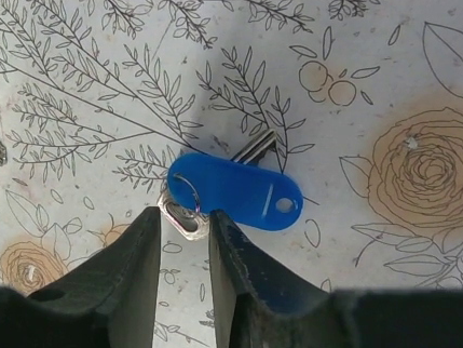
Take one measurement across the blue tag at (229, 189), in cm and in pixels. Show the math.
Physical size ≈ 4.9 cm
Edges: (167, 173), (301, 208)
Apparent size = √((301 − 167)² + (208 − 173)²) = 138 px
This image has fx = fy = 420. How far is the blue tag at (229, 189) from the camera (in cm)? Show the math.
Depth = focal length × physical size ÷ apparent size = 420 × 4.9 ÷ 138 = 14.9 cm
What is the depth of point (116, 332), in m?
0.061
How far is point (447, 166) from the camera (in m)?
0.129
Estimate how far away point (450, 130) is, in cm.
12.6
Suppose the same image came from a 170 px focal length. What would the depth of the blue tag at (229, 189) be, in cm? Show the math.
Depth = focal length × physical size ÷ apparent size = 170 × 4.9 ÷ 138 = 6.0 cm
